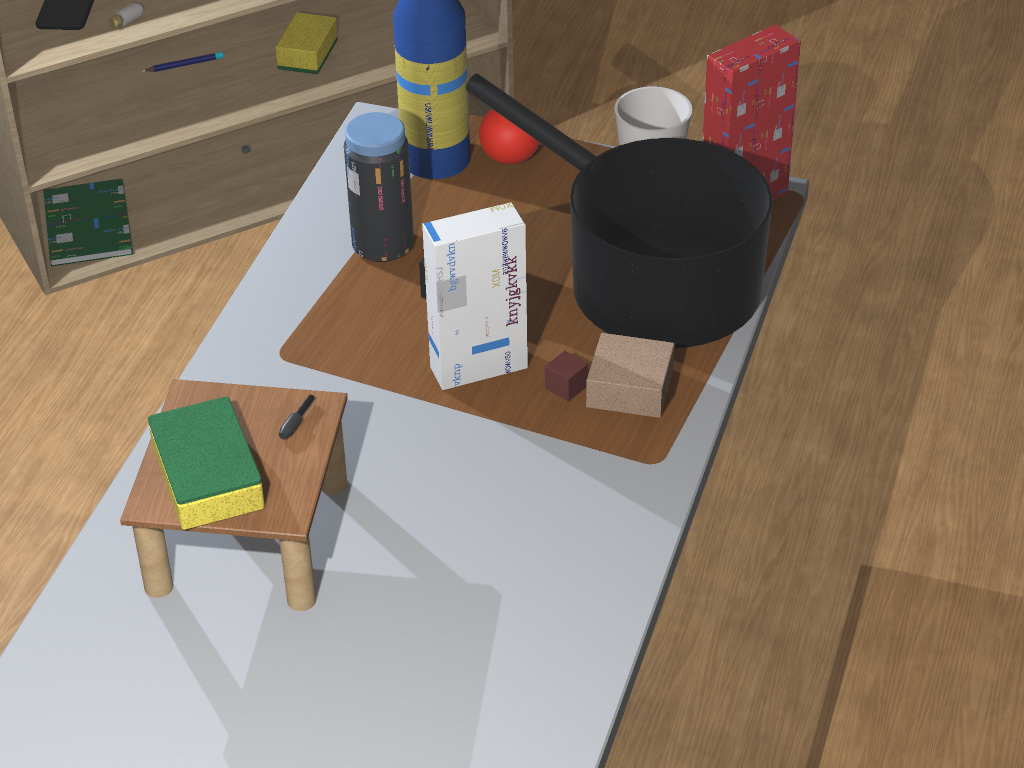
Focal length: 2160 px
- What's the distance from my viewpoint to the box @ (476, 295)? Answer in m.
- roughly 2.05 m
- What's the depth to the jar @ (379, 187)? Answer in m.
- roughly 2.19 m
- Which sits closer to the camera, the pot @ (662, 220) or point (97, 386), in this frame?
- the pot @ (662, 220)
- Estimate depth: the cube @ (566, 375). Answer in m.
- roughly 2.08 m
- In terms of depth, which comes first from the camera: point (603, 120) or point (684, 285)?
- point (684, 285)
